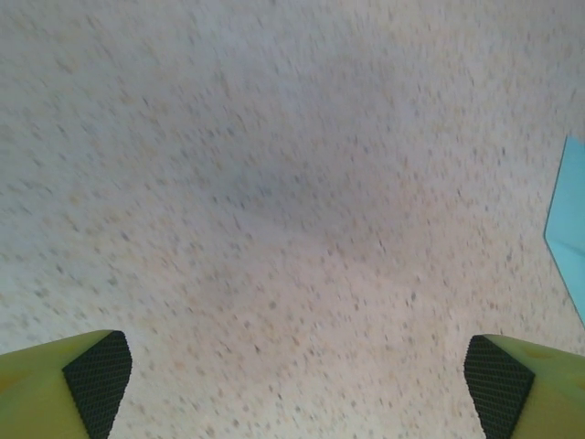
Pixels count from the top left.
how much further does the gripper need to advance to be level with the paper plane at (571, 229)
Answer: Approximately 18.1 centimetres.
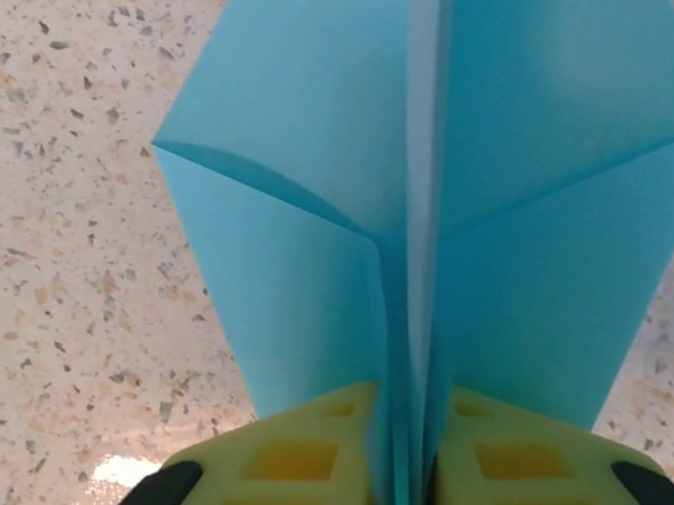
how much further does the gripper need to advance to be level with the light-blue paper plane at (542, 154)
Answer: Approximately 2.6 centimetres.
